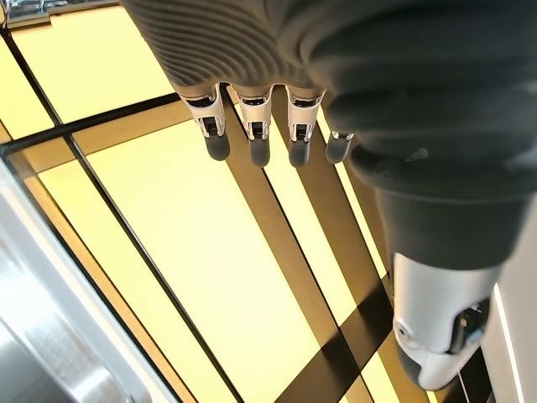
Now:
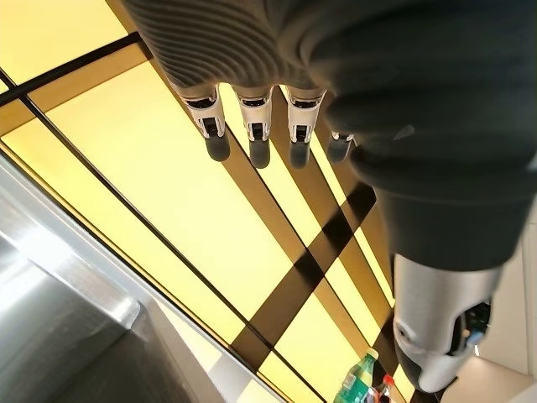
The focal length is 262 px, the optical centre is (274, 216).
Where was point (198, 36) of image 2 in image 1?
on the gripper
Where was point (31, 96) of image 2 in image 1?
[75, 137]
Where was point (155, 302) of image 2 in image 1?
[150, 398]
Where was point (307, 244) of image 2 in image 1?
[339, 322]
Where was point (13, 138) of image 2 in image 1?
[49, 176]
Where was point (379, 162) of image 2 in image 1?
on the gripper
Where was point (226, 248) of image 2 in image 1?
[247, 318]
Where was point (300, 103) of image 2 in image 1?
on the gripper
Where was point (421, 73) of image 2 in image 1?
on the gripper
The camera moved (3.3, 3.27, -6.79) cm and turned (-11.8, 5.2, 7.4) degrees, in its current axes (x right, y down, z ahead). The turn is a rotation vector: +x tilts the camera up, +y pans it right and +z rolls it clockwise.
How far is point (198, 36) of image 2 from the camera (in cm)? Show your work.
Match in image 1: it moves with the camera, so can't triangulate
Depth ≈ 7.2 cm
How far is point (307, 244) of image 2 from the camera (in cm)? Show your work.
Match in image 1: (339, 322)
Lens distortion: small
Without the rotation = (339, 322) rotated by (11.8, -5.2, -7.4) degrees = (320, 255)
Shift in x = 320 - 307 = 13 px
Pixels from centre = 320 - 274 = 46 px
Depth = (focal length × move right - pixels from centre × move ahead) / shift = (262 × 3.3 - 46 × (-6.79)) / 13 = (864.6 - (-312.34)) / 13 = 1176.94 / 13 = 90.5 cm
